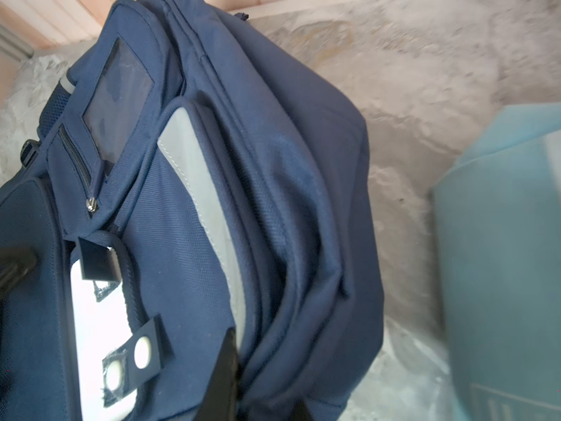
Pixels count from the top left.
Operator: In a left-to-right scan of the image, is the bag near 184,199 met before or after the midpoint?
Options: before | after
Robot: before
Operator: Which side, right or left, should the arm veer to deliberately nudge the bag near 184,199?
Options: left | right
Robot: left
